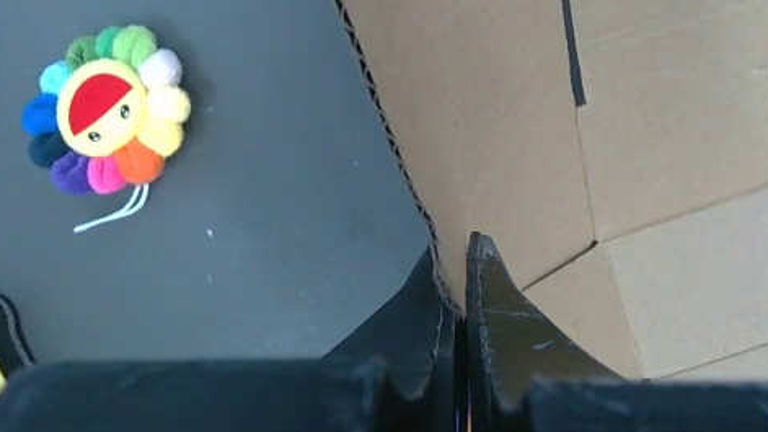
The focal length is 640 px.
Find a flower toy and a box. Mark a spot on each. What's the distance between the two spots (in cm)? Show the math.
Flower toy: pixel (105, 119), depth ≈ 24.9 cm
Box: pixel (659, 15), depth ≈ 23.6 cm
Difference in the image plane ≈ 21.7 cm
Depth difference = 24.9 - 23.6 = 1.3 cm
Total distance = √(difference in the image plane² + depth difference²) = √(21.7² + 1.3²) = 21.7 cm
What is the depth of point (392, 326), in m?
0.09
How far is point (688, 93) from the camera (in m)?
0.24
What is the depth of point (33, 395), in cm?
3.3
